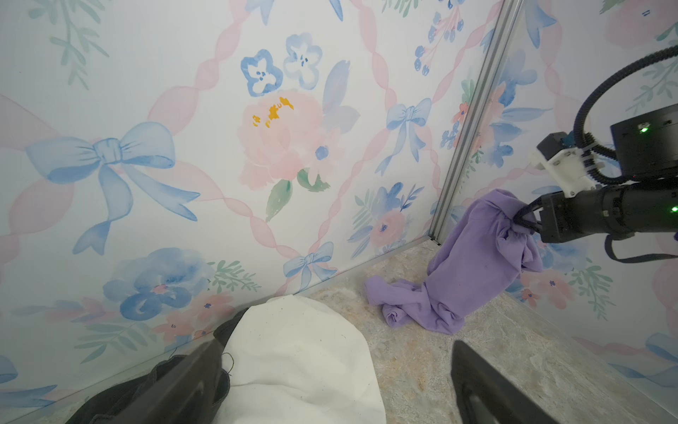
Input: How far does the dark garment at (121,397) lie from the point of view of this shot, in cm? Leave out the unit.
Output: 33.7
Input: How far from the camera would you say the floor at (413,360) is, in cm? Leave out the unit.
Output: 48.8
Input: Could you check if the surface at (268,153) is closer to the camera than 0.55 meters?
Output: yes
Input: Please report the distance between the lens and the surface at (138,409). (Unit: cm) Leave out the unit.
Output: 6.1
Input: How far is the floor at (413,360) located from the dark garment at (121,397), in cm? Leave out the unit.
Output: 49.3
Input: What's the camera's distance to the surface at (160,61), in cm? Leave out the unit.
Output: 29.6
